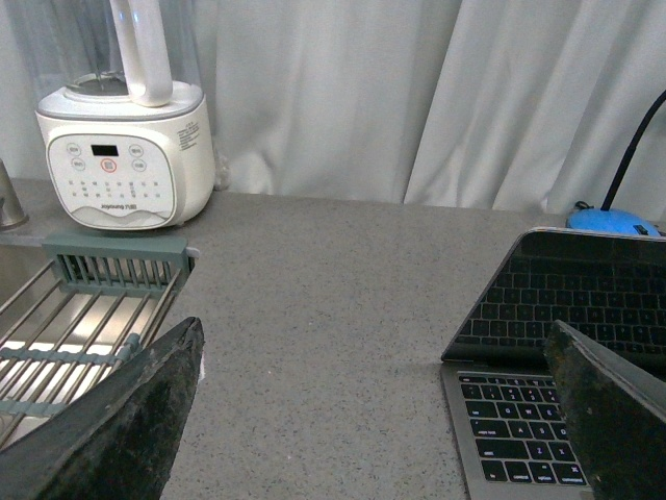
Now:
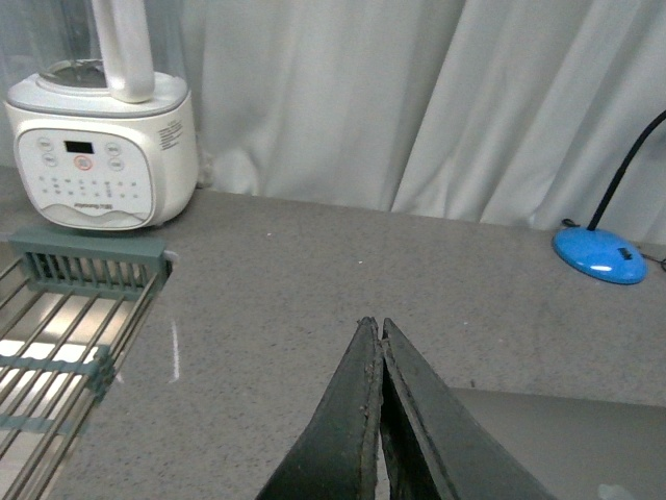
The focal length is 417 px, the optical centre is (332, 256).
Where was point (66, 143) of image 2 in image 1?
[92, 147]
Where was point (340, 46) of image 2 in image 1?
[346, 44]
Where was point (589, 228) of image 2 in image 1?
[603, 208]
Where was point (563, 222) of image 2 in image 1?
[576, 205]
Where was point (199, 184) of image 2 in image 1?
[216, 187]
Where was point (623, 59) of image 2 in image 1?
[626, 38]
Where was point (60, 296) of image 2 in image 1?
[90, 296]
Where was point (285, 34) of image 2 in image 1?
[293, 37]
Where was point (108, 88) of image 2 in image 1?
[130, 94]
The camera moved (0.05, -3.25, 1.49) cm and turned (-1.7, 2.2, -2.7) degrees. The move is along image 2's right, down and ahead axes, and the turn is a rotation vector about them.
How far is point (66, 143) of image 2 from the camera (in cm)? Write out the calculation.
Match in image 1: (92, 147)
Lens distortion: small
With the camera's turn undone = (92, 147) rotated by (1.7, -2.2, 2.7) degrees = (74, 119)
Shift in y = 119 - 143 = -24 px
Pixels from centre = 119 - 256 = -137 px
Depth = (focal length * move down - pixels from centre * move ahead) / shift = (417 * (-3.25) - (-137) * 1.49) / (-24) = (-1355.25 - (-204.13)) / (-24) = -1151.12 / (-24) = 48.0 cm
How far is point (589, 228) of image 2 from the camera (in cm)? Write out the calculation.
Match in image 1: (603, 208)
Lens distortion: small
With the camera's turn undone = (603, 208) rotated by (1.7, -2.2, 2.7) degrees = (584, 209)
Shift in y = 209 - 228 = -19 px
Pixels from centre = 209 - 256 = -47 px
Depth = (focal length * move down - pixels from centre * move ahead) / shift = (417 * (-3.25) - (-47) * 1.49) / (-19) = (-1355.25 - (-70.03)) / (-19) = -1285.22 / (-19) = 67.6 cm
